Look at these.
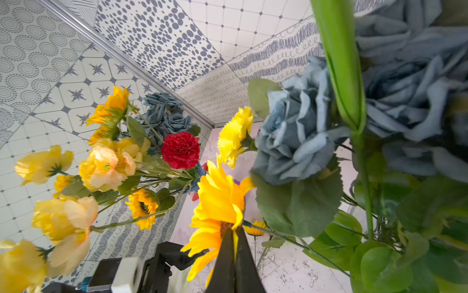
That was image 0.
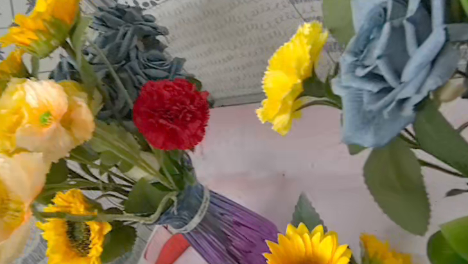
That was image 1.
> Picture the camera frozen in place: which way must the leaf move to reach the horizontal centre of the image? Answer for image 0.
Right
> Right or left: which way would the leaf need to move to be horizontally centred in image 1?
Left
